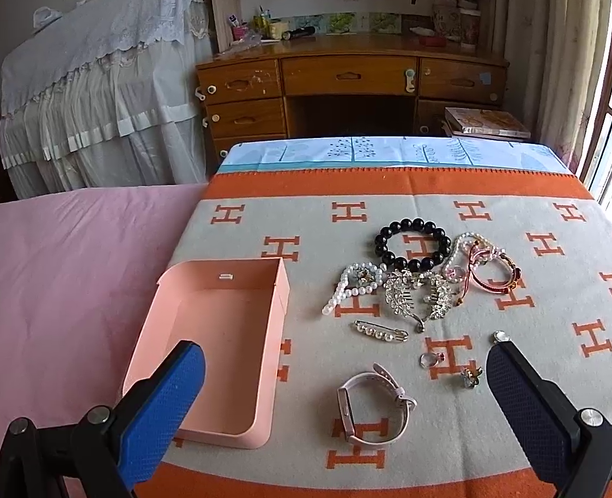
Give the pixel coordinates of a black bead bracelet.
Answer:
[412, 243]

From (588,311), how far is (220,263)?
414 mm

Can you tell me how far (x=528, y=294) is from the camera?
30.9 cm

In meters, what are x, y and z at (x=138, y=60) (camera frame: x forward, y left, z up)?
(1.083, 0.700, 0.754)

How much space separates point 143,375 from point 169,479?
10.0 centimetres

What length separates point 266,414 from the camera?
0.246 meters

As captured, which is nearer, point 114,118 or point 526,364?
point 526,364

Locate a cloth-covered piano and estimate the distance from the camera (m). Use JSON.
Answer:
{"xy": [104, 82], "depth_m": 1.123}

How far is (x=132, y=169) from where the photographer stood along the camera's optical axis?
1.365 m

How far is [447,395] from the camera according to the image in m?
0.251

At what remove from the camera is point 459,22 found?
106.1cm

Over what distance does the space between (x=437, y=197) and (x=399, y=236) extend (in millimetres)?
106

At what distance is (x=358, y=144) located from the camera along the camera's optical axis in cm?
59.5

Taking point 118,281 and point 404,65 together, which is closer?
point 118,281

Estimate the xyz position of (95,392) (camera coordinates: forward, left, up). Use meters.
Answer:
(0.416, 0.336, -0.220)

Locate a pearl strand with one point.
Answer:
[352, 287]

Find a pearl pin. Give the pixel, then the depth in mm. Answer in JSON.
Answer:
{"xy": [381, 331], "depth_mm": 310}

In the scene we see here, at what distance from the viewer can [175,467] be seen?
0.231 m

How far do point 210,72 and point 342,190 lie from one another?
96.6cm

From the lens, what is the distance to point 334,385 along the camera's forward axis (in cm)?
27.7

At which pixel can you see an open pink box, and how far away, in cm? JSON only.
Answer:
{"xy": [213, 344], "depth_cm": 31.8}

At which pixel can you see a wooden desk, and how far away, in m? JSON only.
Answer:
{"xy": [350, 93], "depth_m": 1.123}

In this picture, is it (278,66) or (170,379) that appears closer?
(170,379)
